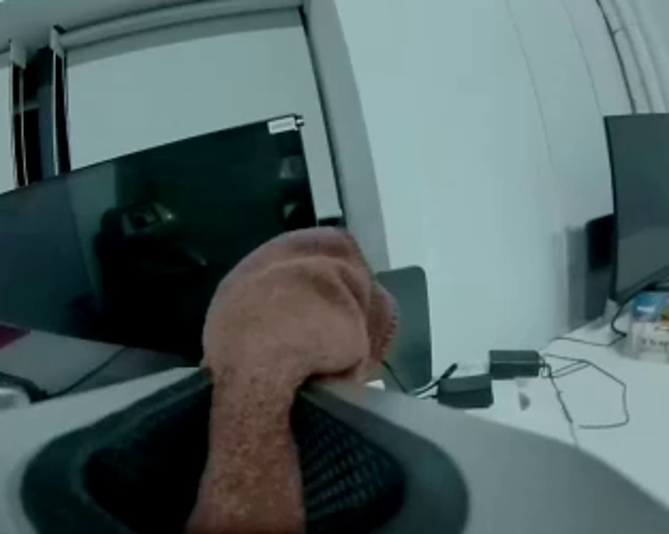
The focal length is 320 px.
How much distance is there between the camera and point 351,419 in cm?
8.6

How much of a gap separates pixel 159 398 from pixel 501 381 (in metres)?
0.631

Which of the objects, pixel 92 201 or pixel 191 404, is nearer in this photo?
pixel 191 404

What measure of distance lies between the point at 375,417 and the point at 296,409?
0.032 metres

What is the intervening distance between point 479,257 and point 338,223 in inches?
13.76

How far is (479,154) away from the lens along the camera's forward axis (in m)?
0.710

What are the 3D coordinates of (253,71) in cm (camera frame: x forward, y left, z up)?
(73.0, 19.6, 51.4)

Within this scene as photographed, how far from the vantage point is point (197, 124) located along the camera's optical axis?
2.328 ft

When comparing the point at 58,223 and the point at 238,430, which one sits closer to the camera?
the point at 238,430

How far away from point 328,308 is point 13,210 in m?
0.408

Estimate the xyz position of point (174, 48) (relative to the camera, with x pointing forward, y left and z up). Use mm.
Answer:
(658, 406, 582)

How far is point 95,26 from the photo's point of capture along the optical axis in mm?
555

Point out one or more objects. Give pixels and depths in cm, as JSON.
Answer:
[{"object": "monitor", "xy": [131, 223], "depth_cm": 27.1}, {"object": "cloth", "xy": [281, 332], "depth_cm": 10.8}]

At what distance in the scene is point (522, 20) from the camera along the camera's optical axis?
732 millimetres

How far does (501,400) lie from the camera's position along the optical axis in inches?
21.13

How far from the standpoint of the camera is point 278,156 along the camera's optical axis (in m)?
0.259

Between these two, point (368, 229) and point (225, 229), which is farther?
point (368, 229)

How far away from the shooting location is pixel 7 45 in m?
0.463
